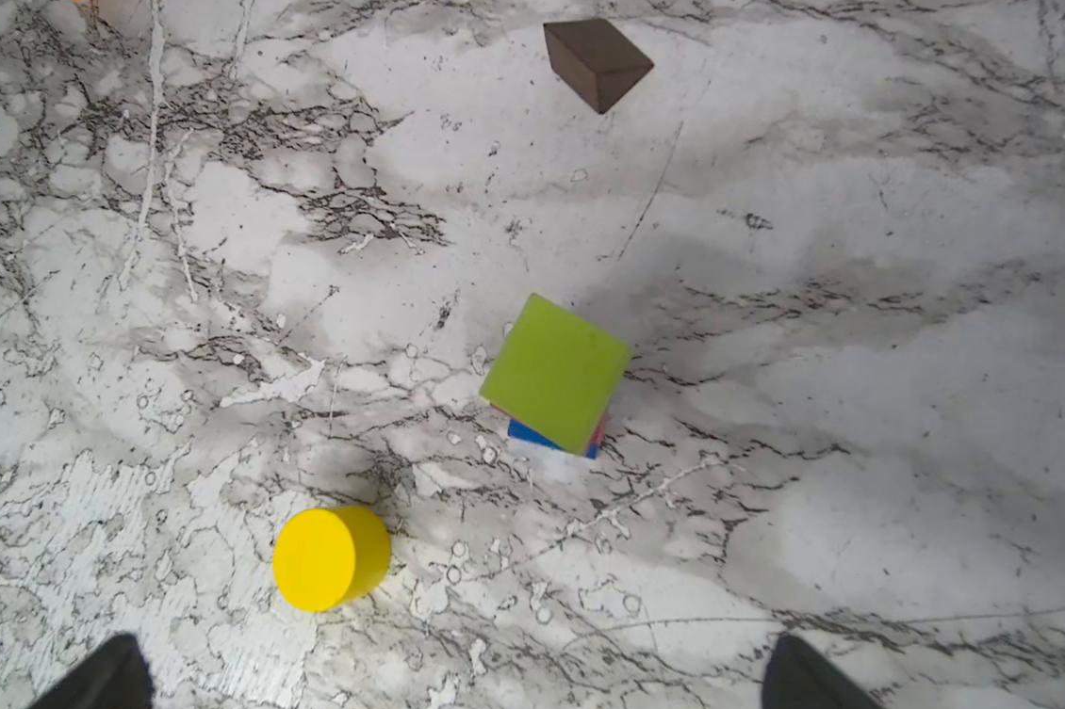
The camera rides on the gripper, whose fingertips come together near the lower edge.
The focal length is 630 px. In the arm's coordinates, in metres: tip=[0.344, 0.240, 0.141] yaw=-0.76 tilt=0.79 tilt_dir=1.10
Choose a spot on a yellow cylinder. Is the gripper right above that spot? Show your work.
Yellow cylinder: at (330, 556)
Where the gripper would land: (555, 583)
Gap right in the image ≈ -0.068 m
Gap up in the image ≈ 0.009 m
Image right, in the arm's axes = (cos(yaw), sin(yaw)) = (cos(-0.76), sin(-0.76)) = (0.725, -0.689)
Image up, in the arm's axes = (-sin(yaw), cos(yaw)) = (0.689, 0.725)
Move = gap right * image right + gap up * image up = -0.068 * (0.725, -0.689) + 0.009 * (0.689, 0.725) = (-0.043, 0.053) m
Goal = tip + move = (0.344, 0.240) + (-0.043, 0.053) = (0.301, 0.293) m
Length of the move = sqrt((-0.043)^2 + 0.053^2) = 0.068 m
Lined up (within 0.02 m)? 0.068 >= 0.02, so no
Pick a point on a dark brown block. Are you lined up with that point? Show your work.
Dark brown block: at (598, 62)
Where the gripper would land: (555, 583)
Gap right in the image ≈ 0.026 m
Gap up in the image ≈ 0.164 m
Image right, in the arm's axes = (cos(yaw), sin(yaw)) = (cos(-0.76), sin(-0.76)) = (0.725, -0.689)
Image up, in the arm's axes = (-sin(yaw), cos(yaw)) = (0.689, 0.725)
Move = gap right * image right + gap up * image up = 0.026 * (0.725, -0.689) + 0.164 * (0.689, 0.725) = (0.132, 0.101) m
Goal = tip + move = (0.344, 0.240) + (0.132, 0.101) = (0.476, 0.341) m
Length of the move = sqrt(0.132^2 + 0.101^2) = 0.166 m
Lined up (within 0.02 m)? 0.166 >= 0.02, so no
